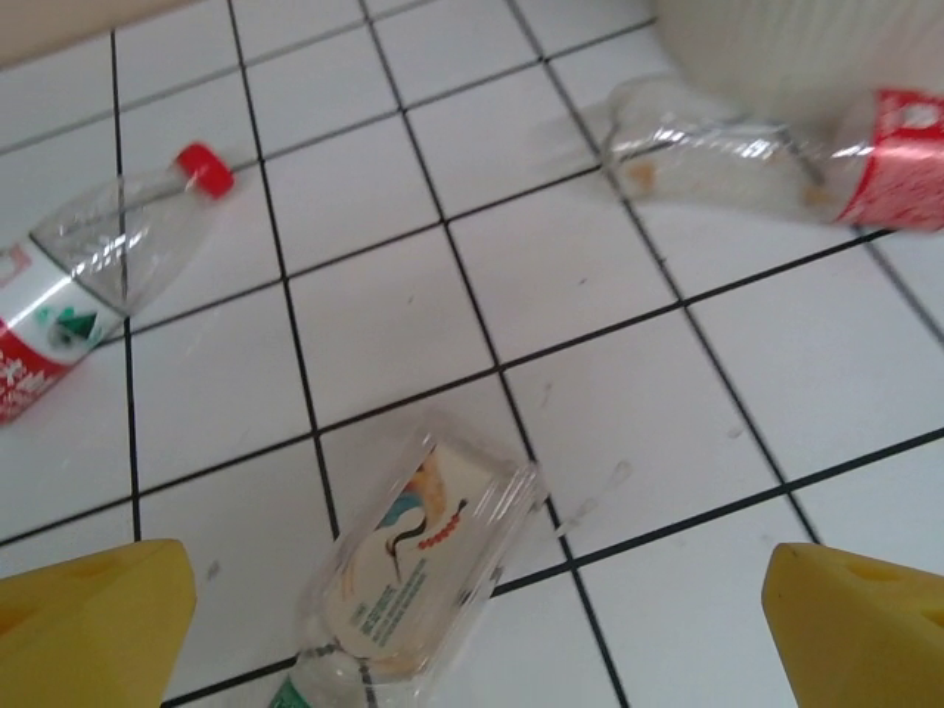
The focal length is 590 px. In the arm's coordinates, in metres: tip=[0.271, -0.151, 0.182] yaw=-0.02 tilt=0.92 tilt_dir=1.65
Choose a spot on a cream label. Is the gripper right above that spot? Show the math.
Cream label: pixel (421, 567)
Going straight down, the gripper lands at: (524, 616)
Error right in the picture ≈ -0.033 m
Error up in the picture ≈ 0.013 m
Picture right, in the arm's axes = (cos(yaw), sin(yaw)) = (cos(-0.02), sin(-0.02)) = (1.000, -0.020)
Picture up, in the arm's axes = (-sin(yaw), cos(yaw)) = (0.020, 1.000)
Move = error right × picture right + error up × picture up = -0.033 × (1.000, -0.020) + 0.013 × (0.020, 1.000) = (-0.033, 0.014) m
Goal = tip + move = (0.271, -0.151) + (-0.033, 0.014) = (0.238, -0.137) m
Length of the move = √((-0.033)² + 0.014²) = 0.036 m
Lined up (within 0.02 m)? 0.036 ≥ 0.02, so no
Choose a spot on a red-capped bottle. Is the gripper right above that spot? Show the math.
Red-capped bottle: pixel (103, 272)
Going straight down, the gripper lands at: (524, 616)
Error right in the picture ≈ -0.216 m
Error up in the picture ≈ 0.167 m
Picture right, in the arm's axes = (cos(yaw), sin(yaw)) = (cos(-0.02), sin(-0.02)) = (1.000, -0.020)
Picture up, in the arm's axes = (-sin(yaw), cos(yaw)) = (0.020, 1.000)
Move = error right × picture right + error up × picture up = -0.216 × (1.000, -0.020) + 0.167 × (0.020, 1.000) = (-0.213, 0.171) m
Goal = tip + move = (0.271, -0.151) + (-0.213, 0.171) = (0.058, 0.020) m
Length of the move = √((-0.213)² + 0.171²) = 0.273 m
Lined up (within 0.02 m)? 0.273 ≥ 0.02, so no
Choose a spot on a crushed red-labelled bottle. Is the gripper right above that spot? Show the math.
Crushed red-labelled bottle: pixel (767, 148)
Going straight down, the gripper lands at: (524, 616)
Error right in the picture ≈ 0.148 m
Error up in the picture ≈ 0.241 m
Picture right, in the arm's axes = (cos(yaw), sin(yaw)) = (cos(-0.02), sin(-0.02)) = (1.000, -0.020)
Picture up, in the arm's axes = (-sin(yaw), cos(yaw)) = (0.020, 1.000)
Move = error right × picture right + error up × picture up = 0.148 × (1.000, -0.020) + 0.241 × (0.020, 1.000) = (0.153, 0.238) m
Goal = tip + move = (0.271, -0.151) + (0.153, 0.238) = (0.424, 0.087) m
Length of the move = √(0.153² + 0.238²) = 0.283 m
Lined up (within 0.02 m)? 0.283 ≥ 0.02, so no
